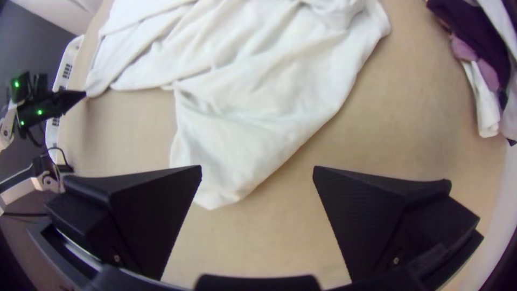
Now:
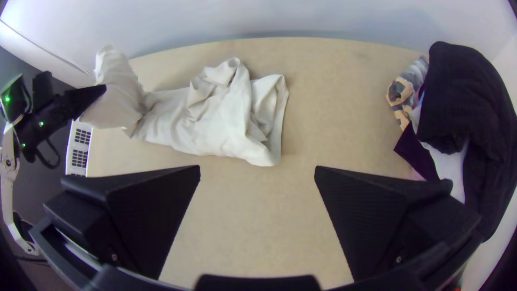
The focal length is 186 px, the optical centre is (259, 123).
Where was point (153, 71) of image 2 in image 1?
out of view
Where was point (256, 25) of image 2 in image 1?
out of view
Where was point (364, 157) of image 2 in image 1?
[392, 15]
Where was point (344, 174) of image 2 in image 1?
on the gripper
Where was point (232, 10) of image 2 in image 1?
out of view
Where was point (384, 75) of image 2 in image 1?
out of view
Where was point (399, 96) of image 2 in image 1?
out of view
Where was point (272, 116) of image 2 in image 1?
out of view
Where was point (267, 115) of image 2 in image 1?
out of view
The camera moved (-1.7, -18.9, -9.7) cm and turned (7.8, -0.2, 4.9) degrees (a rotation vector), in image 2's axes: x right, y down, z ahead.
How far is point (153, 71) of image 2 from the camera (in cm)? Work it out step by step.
Match in image 1: out of view, so can't triangulate
Estimated depth ≈ 47.2 cm
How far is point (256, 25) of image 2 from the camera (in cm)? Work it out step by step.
Match in image 1: out of view, so can't triangulate
Estimated depth ≈ 40.1 cm
